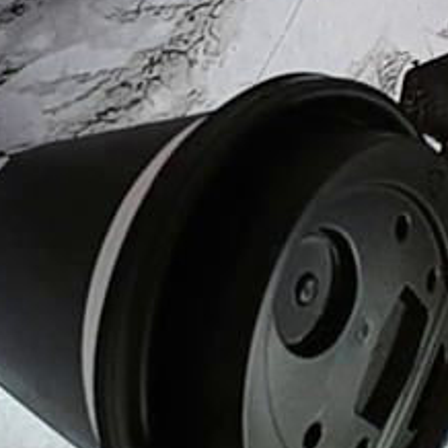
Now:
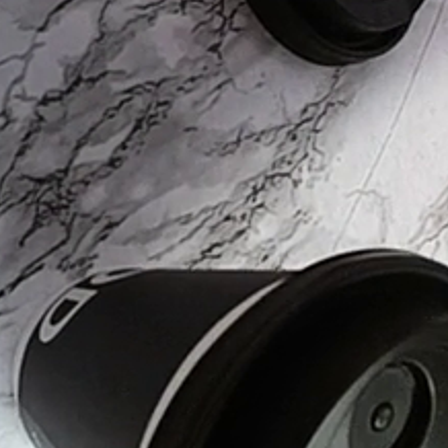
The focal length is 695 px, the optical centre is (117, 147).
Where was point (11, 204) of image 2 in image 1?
out of view
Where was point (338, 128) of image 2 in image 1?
[234, 18]
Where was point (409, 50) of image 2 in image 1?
out of view
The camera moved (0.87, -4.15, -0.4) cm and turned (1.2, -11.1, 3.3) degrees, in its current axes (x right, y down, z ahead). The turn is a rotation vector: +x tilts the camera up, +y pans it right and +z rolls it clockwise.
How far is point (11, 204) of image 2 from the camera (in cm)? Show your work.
In image 1: out of view, so can't triangulate
Depth ≈ 19.8 cm
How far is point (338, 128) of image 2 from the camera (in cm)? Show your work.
In image 1: (234, 18)
Lens distortion: too large to triangulate
Depth ≈ 25.7 cm
